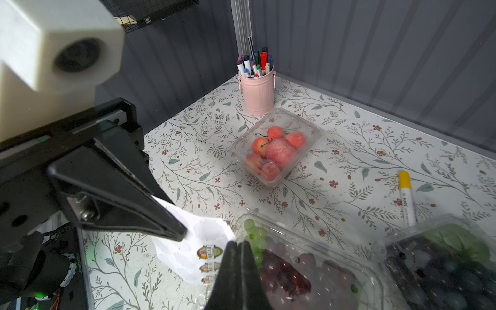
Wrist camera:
Q: how much to nudge the hand left or right for the pink pen cup
[cm] Digits only. Count left as positive.
A: -4.1
Q: From the fingertips, how far forward (along the gripper axis) is the red-fruit box at pixel (271, 147), in cm? Digits only.
A: 27.9
Q: Need depth of the pink pen cup from the camera. [cm] Digits only.
A: 46.5
Q: left shift needed to align gripper with the red-fruit box at pixel (271, 147)? True or false?
A: false
